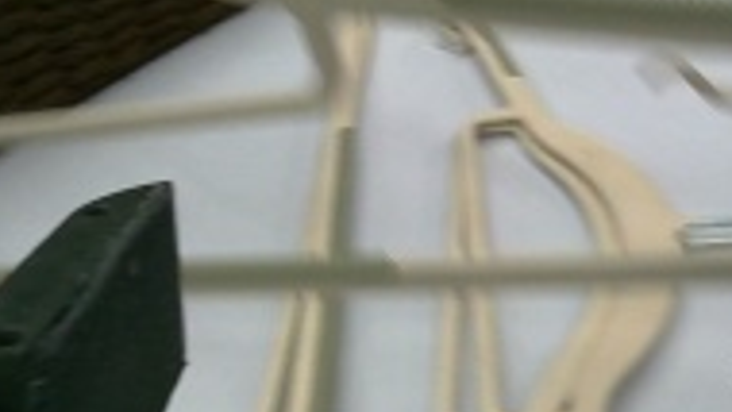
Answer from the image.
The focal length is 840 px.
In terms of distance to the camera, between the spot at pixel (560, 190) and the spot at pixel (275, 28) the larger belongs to the spot at pixel (275, 28).
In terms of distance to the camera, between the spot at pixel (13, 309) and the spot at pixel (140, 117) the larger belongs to the spot at pixel (140, 117).
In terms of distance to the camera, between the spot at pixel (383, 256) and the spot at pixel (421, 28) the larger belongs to the spot at pixel (421, 28).
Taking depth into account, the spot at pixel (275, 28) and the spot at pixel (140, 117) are 10.1 cm apart.
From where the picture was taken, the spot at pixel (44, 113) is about 42.0 cm away.
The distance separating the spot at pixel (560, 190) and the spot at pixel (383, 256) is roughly 7.3 cm.
